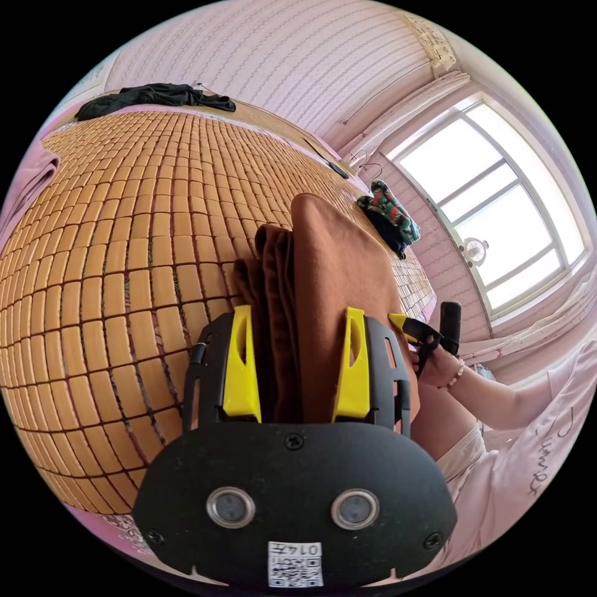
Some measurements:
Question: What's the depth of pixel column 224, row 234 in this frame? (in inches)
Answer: 7.9

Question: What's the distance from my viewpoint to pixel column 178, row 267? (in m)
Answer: 0.148

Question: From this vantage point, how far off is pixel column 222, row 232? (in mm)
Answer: 201

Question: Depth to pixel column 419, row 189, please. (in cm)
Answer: 143.1

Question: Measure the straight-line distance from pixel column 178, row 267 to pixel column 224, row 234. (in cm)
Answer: 7.9

